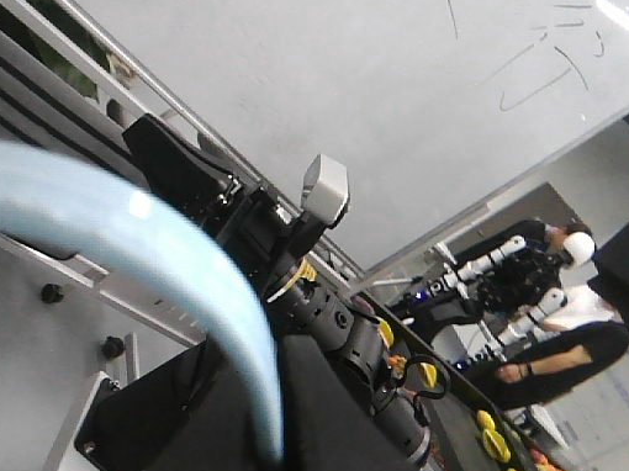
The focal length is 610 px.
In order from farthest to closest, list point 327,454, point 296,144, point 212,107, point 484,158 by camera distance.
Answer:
point 484,158 > point 296,144 > point 212,107 > point 327,454

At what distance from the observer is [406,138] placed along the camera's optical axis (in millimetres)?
1083

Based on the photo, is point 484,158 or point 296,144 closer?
point 296,144

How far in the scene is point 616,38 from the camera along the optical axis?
3.475 ft

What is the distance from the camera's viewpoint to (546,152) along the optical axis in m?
1.180

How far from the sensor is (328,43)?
926 mm

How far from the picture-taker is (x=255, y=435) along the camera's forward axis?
0.084 metres

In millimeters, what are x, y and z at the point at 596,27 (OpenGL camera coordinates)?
(458, 340, -1036)

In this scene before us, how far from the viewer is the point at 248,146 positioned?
1011mm

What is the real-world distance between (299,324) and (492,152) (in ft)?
2.708

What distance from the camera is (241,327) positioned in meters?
0.080

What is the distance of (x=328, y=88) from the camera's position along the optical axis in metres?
0.976

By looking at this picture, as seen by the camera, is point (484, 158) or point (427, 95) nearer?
point (427, 95)

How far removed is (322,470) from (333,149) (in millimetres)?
1000

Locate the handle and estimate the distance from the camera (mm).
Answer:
[139, 237], 72 mm

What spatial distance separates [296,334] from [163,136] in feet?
0.542

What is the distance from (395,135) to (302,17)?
282mm

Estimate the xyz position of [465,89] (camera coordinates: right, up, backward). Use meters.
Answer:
(0.252, 0.246, -1.046)
